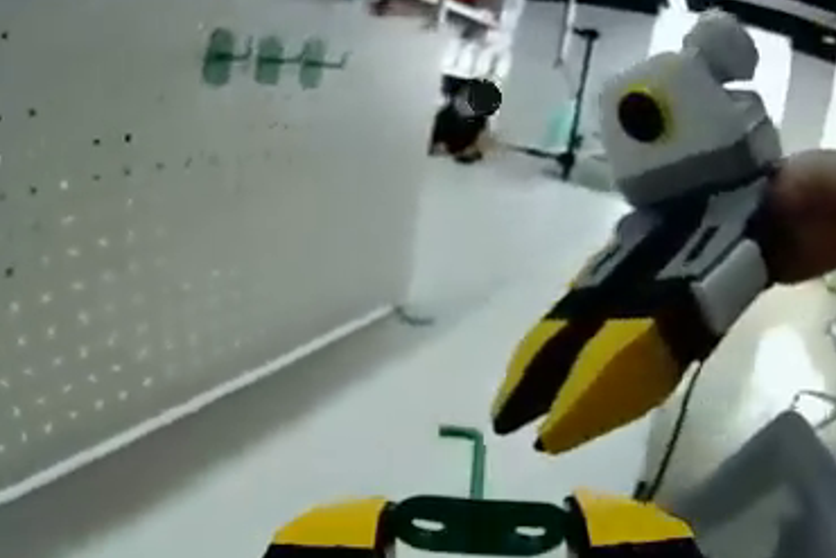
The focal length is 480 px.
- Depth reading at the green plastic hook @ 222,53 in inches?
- ~12.3 inches
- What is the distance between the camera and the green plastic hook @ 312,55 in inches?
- ~15.5 inches
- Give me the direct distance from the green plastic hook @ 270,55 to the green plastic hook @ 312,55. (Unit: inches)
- ~2.0 inches
